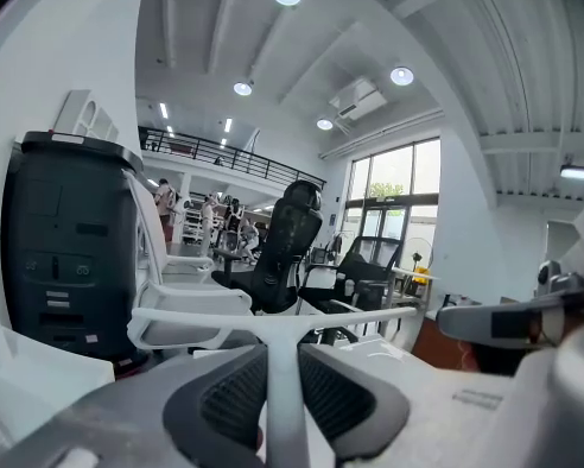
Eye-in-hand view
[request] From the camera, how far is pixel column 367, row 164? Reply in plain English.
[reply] Looks like 5.66 metres.
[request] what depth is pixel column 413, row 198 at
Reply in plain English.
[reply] I'd estimate 4.24 metres.
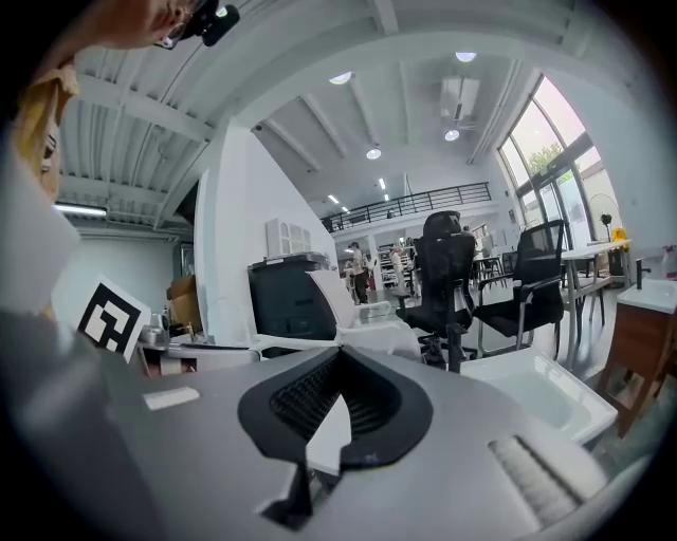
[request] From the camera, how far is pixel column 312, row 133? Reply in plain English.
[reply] Looks like 4.41 metres.
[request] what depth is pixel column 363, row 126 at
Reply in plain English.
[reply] I'd estimate 4.18 metres.
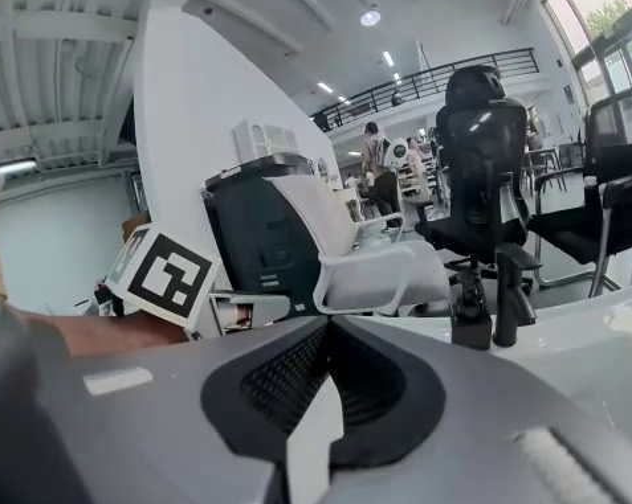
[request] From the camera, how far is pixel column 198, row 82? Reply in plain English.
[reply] Looks like 1.60 metres.
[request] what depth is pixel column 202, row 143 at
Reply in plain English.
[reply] I'd estimate 1.74 metres.
